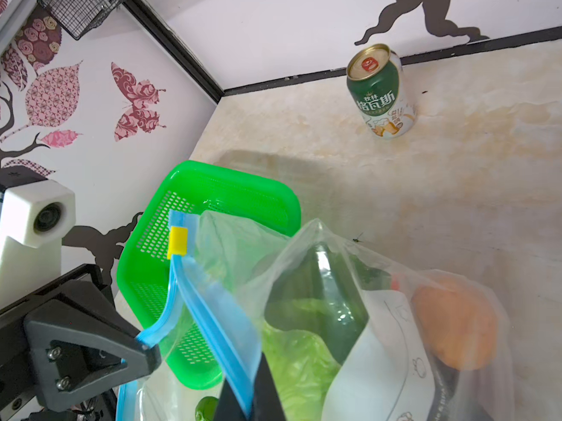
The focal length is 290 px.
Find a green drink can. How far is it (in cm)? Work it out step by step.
Location: (383, 102)
Opposite edges: (365, 48), (395, 137)
Apparent size = √((395 − 365)² + (137 − 48)²) = 94 px
Physical size ≈ 12.0 cm
Depth = focal length × physical size / apparent size = 290 × 12.0 / 94 = 37.0 cm
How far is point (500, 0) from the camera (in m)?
0.381
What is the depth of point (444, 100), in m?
0.400
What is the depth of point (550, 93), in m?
0.322
